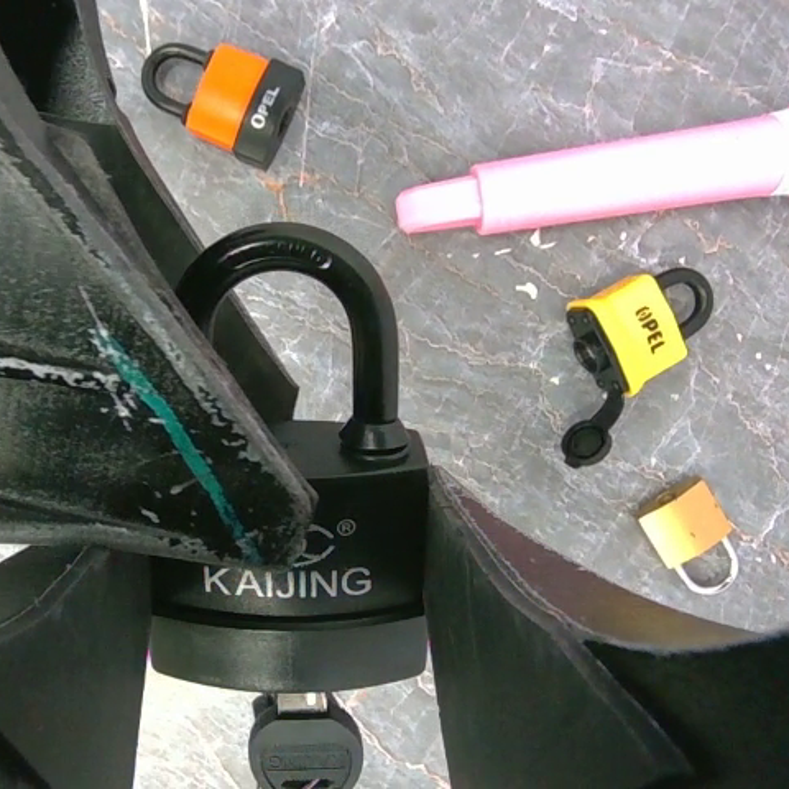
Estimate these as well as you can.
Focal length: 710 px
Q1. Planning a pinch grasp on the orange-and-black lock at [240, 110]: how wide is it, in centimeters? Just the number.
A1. 4.2

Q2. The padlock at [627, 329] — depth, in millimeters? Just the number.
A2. 318

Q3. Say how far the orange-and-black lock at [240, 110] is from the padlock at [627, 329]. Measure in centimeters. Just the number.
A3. 20.0

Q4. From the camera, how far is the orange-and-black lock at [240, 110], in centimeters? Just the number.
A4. 31.9

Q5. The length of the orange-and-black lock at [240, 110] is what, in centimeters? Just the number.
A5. 7.5

